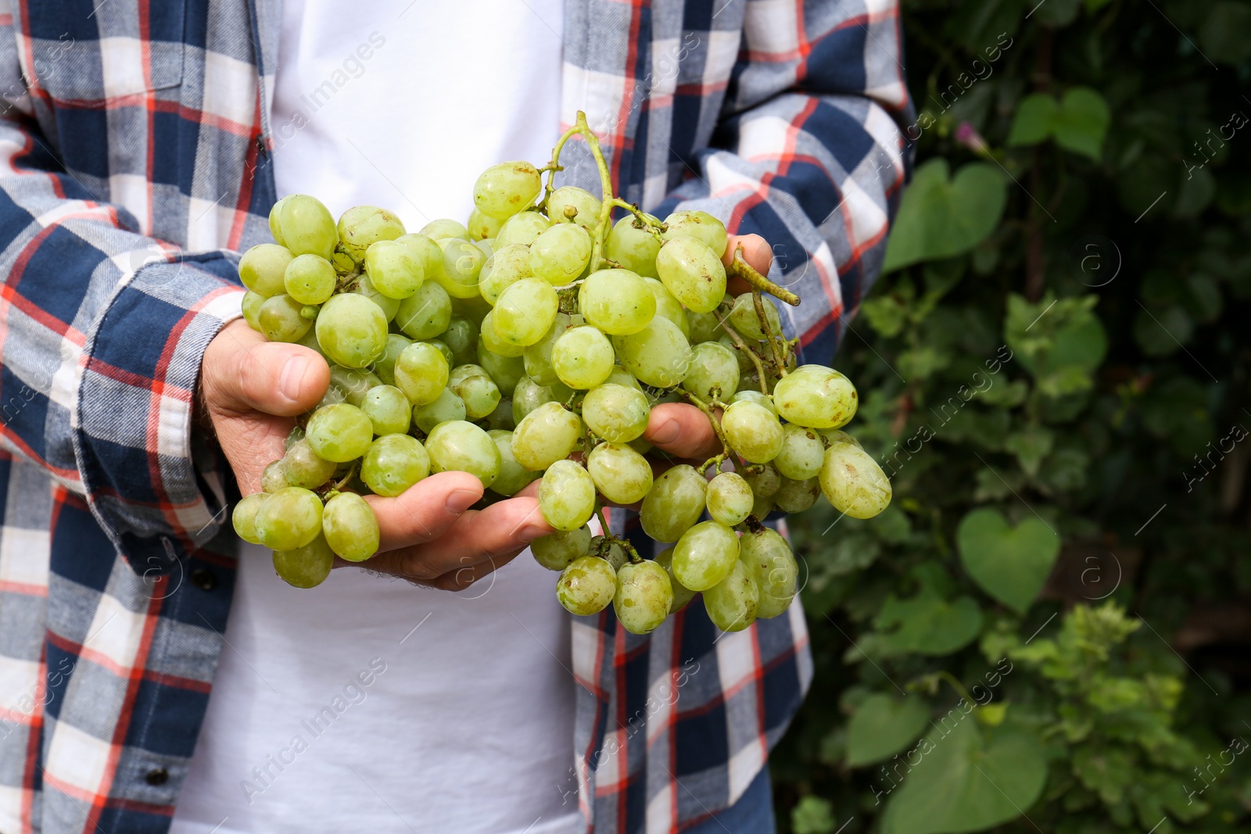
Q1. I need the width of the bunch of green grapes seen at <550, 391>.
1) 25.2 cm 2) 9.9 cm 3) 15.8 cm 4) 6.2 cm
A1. 3)

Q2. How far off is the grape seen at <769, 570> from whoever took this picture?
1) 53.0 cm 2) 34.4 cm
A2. 1)

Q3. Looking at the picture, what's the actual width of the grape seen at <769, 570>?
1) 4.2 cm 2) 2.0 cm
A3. 2)

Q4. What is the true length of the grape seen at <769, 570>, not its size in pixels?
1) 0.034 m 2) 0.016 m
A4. 1)

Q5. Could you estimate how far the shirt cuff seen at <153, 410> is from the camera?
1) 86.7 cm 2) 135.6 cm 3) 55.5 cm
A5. 3)

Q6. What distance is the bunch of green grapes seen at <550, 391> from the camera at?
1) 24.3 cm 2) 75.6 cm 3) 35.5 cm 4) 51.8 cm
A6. 4)

